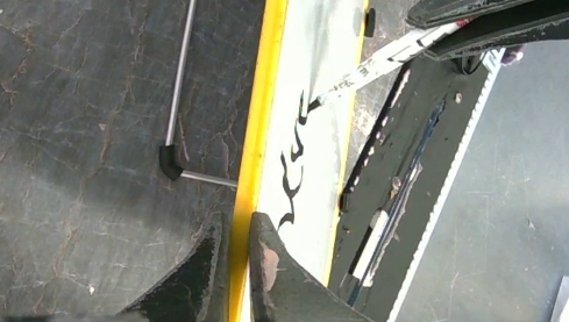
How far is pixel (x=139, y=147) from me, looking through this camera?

approximately 0.33 m

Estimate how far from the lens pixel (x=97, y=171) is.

approximately 0.32 m

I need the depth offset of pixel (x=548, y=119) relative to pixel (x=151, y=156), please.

approximately 0.34 m

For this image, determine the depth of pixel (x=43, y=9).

approximately 0.29 m

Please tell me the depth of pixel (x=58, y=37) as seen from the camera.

approximately 0.30 m

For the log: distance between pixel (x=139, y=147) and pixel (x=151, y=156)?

approximately 0.01 m

